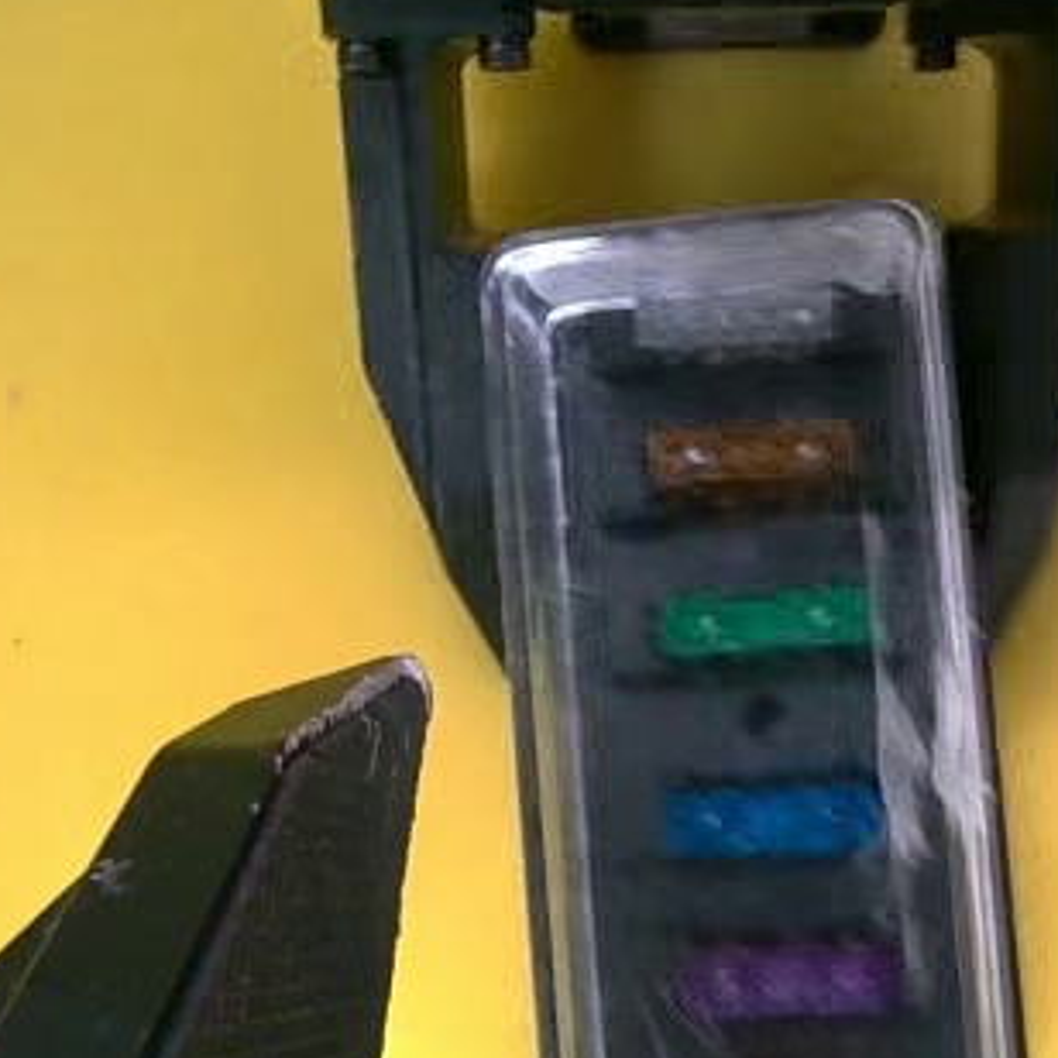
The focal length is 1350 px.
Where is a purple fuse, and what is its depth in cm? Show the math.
Location: (733, 980)
Edges: (678, 984), (901, 984)
Size in the image = 901 - 678 = 223 px
Real size: about 2.0 cm
Depth = focal length * real size / size in the image = 1350 * 2.0 / 223 = 12.1 cm
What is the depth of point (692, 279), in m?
0.12
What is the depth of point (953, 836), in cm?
12.3
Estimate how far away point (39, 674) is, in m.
0.16
